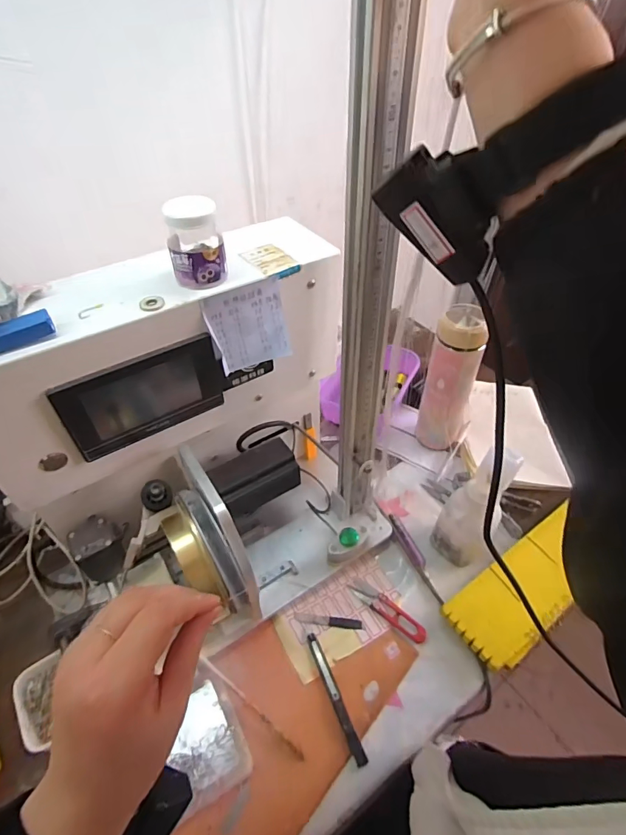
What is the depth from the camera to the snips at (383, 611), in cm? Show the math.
Opposite edges: (353, 581), (425, 641)
Real size across the line of sight ≈ 11.0 cm
Size in pixels = √((425 − 353)² + (641 − 581)²) = 94 px
Focal length ≈ 450 px
Depth = focal length × real size / size in pixels = 450 × 11.0 / 94 = 52.7 cm
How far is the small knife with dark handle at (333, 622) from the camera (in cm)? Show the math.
Opposite edges: (294, 618), (362, 625)
Real size across the line of sight ≈ 8.0 cm
Size in pixels = √((362 − 294)² + (625 − 618)²) = 68 px
Depth = focal length × real size / size in pixels = 450 × 8.0 / 68 = 52.9 cm
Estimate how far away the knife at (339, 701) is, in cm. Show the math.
Opposite edges: (309, 634), (363, 766)
Real size across the line of sight ≈ 14.8 cm
Size in pixels = √((363 − 309)² + (766 − 634)²) = 143 px
Depth = focal length × real size / size in pixels = 450 × 14.8 / 143 = 46.6 cm
